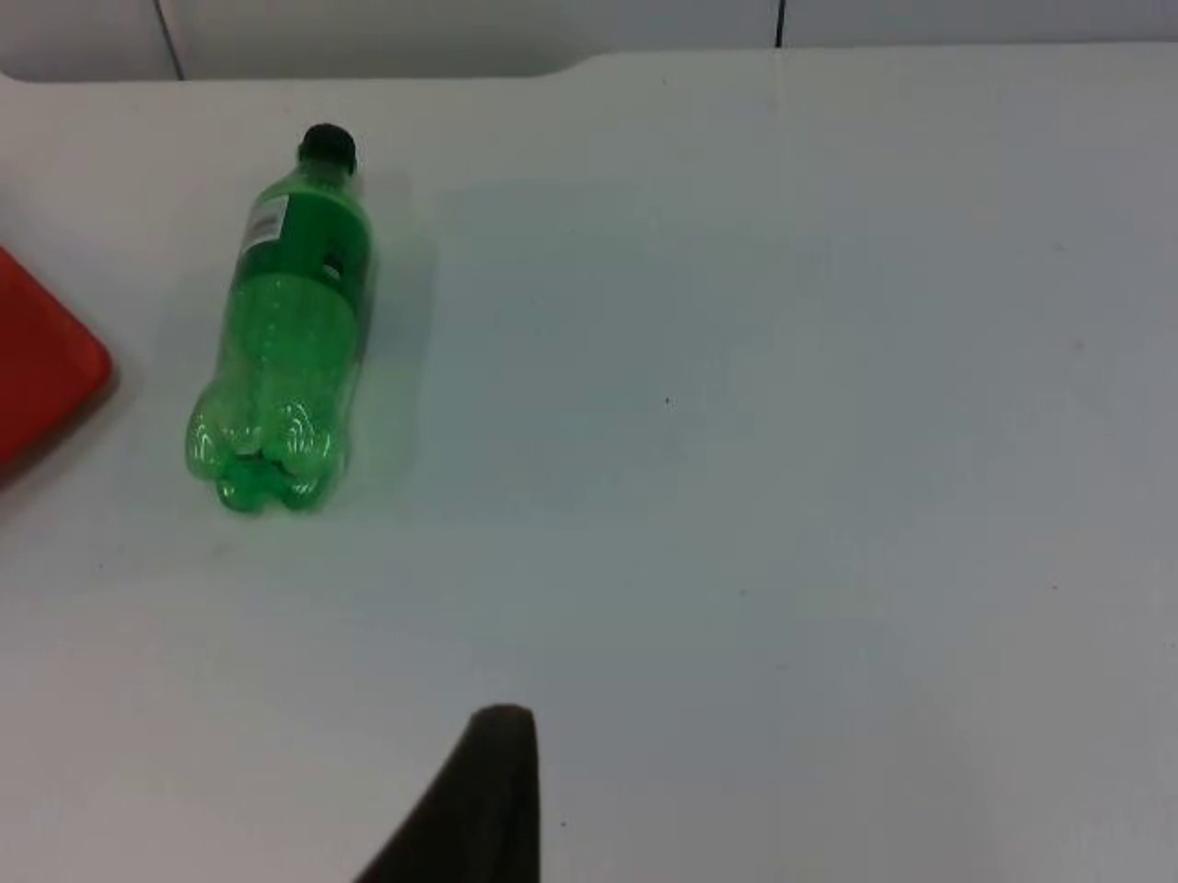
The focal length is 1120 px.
Q: Quick check: width of the bottle at 267,440 (mm)?
A: 60 millimeters, roughly.
Q: How much distance separates the camera from the bottle at 267,440 (mm)?
A: The bottle at 267,440 sits about 464 millimeters away.
Q: What's the distance from my viewpoint to the black cap at 324,142 (mm)?
A: 598 millimeters.
